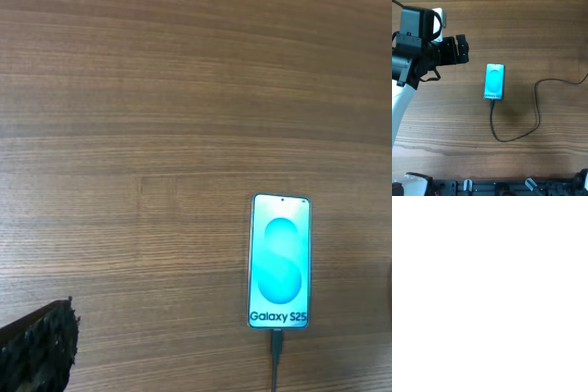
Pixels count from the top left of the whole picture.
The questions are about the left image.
how far ahead of the gripper tips is the phone at pixel 279,263 along its axis
(in cm) Reply in plain English. -> Close to 24.9 cm.
Is the phone at pixel 279,263 sitting left or right of the fingertips? Reply in plain English. -> Looks like right.
